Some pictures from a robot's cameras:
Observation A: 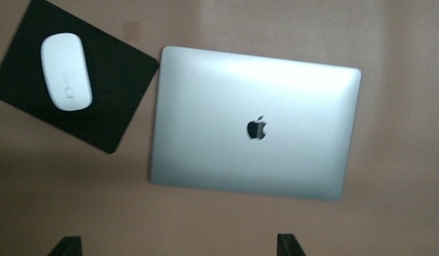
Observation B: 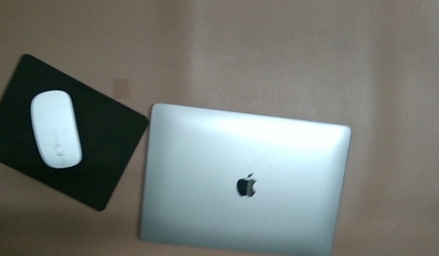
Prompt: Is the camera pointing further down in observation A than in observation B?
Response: Yes.

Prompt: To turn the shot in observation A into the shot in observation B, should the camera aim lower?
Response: No.

